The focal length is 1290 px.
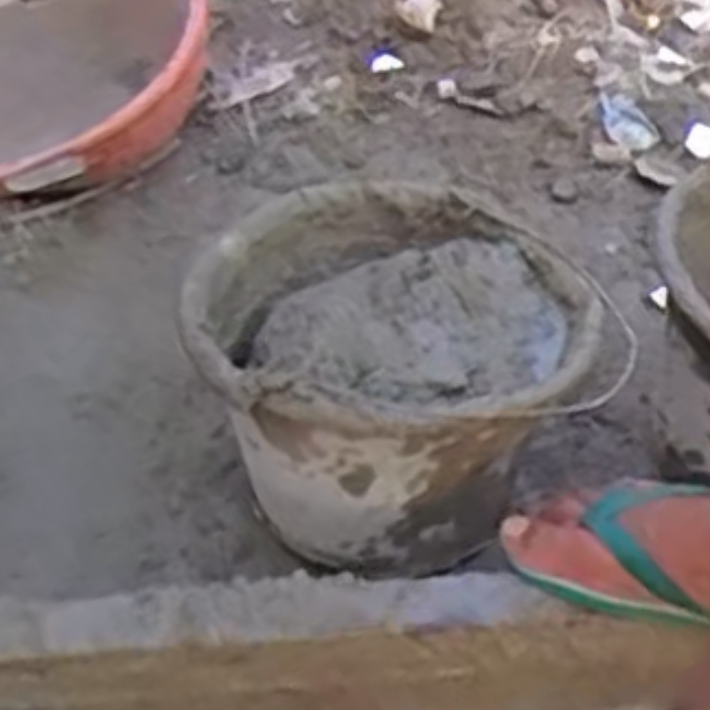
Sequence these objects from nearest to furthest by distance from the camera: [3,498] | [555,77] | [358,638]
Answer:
[358,638]
[3,498]
[555,77]

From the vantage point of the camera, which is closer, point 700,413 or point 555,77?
point 700,413

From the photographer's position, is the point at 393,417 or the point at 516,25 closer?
the point at 393,417

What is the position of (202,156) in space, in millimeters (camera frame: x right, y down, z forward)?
(-168, -219, 1417)

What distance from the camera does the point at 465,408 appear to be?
86.7 cm

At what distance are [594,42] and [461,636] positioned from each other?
95.0 centimetres

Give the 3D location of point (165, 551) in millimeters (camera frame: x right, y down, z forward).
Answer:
(-149, 154, 1025)

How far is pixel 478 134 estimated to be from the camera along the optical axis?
4.669 ft

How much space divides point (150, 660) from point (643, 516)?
0.32m

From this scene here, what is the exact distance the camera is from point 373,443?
2.846 ft

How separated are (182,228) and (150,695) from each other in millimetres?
608

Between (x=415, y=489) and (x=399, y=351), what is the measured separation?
9.8 centimetres

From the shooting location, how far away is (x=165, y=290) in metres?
1.25

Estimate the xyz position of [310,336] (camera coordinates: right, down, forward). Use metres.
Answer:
(-0.033, -0.014, 0.942)

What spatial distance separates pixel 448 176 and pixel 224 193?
0.24 metres

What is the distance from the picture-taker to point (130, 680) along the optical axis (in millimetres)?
828

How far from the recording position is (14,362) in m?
1.17

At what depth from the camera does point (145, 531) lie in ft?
3.42

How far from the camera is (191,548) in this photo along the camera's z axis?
1028 mm

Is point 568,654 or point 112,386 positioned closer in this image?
point 568,654

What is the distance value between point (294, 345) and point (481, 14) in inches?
31.70

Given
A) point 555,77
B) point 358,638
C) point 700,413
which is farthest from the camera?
point 555,77

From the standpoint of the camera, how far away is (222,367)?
0.87 meters
